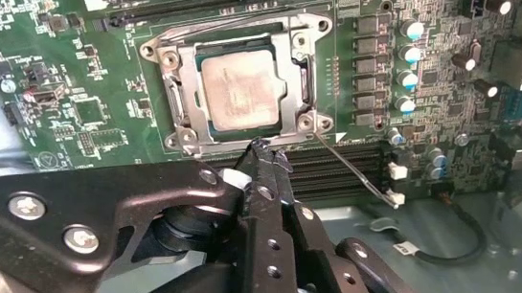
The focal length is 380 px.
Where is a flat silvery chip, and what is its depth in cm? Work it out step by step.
Pixel: (238, 95)
Opposite edges: (206, 97), (284, 83)
Apparent span = sqrt((284 - 206)**2 + (97 - 83)**2) = 79 px
Physical span ~ 4.4 cm
Depth = focal length * physical span / apparent span = 380 * 4.4 / 79 = 21.2 cm
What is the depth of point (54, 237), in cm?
6.7
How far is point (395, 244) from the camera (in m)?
0.228
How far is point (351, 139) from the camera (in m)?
0.232
